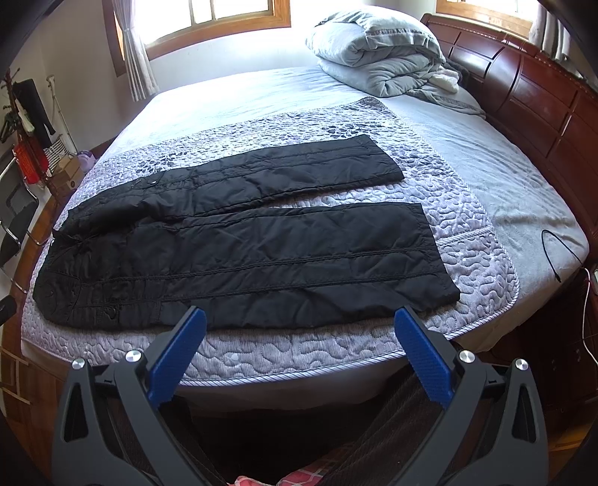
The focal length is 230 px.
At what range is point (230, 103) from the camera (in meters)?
0.871

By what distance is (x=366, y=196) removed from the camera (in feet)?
1.381

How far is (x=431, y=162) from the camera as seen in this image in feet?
1.604

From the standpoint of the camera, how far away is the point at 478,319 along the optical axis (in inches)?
10.20

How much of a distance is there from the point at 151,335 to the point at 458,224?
22.48 inches

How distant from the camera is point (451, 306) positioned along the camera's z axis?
0.281 m

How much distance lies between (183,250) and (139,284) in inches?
4.09

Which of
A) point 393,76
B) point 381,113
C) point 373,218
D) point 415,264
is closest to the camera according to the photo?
point 415,264

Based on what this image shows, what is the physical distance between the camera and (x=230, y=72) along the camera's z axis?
1543 mm

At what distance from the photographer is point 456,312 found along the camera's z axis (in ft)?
0.901

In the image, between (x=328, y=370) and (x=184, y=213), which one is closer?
(x=328, y=370)

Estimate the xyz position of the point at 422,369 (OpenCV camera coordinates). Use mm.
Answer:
(55, 56, 81)

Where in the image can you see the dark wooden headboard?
[523,86]

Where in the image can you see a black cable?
(545,250)

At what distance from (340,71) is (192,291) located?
1.188 metres

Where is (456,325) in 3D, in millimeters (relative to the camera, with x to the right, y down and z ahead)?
(225, 115, 263)

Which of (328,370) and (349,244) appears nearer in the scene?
(328,370)

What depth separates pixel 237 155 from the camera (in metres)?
0.543

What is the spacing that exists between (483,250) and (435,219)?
0.384 feet
